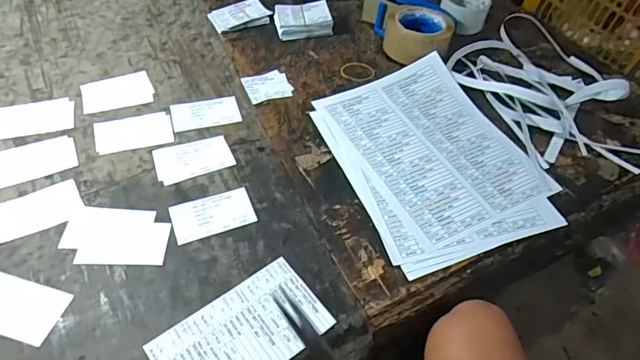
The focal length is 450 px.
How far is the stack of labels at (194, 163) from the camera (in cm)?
56.7
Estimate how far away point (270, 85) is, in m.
0.669
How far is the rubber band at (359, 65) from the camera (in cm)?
71.1
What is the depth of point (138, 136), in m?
0.584
